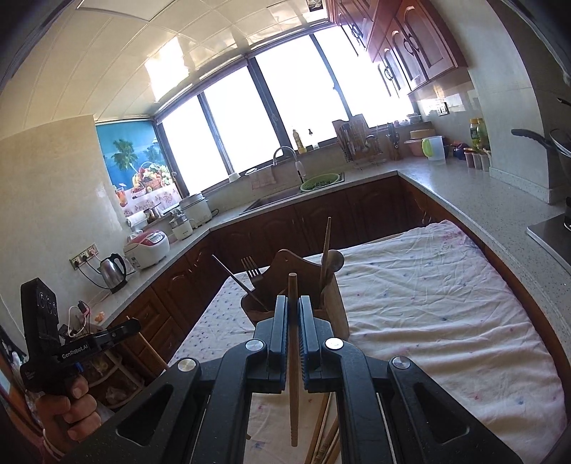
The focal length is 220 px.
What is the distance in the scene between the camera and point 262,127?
1.912 metres

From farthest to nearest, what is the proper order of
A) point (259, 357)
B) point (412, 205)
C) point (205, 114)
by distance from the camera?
point (205, 114), point (412, 205), point (259, 357)

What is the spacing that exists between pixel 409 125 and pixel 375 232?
994 mm

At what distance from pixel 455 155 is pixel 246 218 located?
4.882 ft

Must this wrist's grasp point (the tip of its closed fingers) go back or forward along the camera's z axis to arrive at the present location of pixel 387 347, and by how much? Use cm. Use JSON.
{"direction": "forward", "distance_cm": 17.7}

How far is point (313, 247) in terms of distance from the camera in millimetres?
1520

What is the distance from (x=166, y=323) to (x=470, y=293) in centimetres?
136.8

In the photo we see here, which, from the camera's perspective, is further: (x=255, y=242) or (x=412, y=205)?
(x=255, y=242)

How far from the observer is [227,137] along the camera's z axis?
2025mm

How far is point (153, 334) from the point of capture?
38.40 inches

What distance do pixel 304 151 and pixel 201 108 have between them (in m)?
1.284

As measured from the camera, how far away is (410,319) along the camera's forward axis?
332mm

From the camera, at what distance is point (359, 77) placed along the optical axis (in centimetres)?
149.0

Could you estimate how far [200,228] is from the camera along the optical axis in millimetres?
1812

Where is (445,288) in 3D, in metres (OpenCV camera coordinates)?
(0.307, 0.086, 0.349)

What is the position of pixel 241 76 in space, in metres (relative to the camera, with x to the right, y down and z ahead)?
(-0.494, -1.698, 1.691)

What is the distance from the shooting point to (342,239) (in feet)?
4.758

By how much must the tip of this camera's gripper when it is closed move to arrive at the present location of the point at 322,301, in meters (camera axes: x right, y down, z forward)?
(0.041, 0.037, 0.150)

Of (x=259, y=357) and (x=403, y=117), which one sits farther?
(x=403, y=117)

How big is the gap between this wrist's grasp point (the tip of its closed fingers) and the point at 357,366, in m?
0.071

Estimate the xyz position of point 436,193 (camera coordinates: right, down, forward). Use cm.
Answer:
(51.4, -17.9, 63.3)

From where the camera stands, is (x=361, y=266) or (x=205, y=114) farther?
(x=205, y=114)

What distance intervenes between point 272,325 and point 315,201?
4.380ft

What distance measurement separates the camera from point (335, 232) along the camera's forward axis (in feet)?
4.715

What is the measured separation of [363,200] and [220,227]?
1054 millimetres

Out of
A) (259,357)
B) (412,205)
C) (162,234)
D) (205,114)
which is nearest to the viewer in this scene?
(259,357)

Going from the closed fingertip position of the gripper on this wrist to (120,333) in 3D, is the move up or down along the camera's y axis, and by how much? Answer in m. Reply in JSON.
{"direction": "down", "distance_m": 0.060}
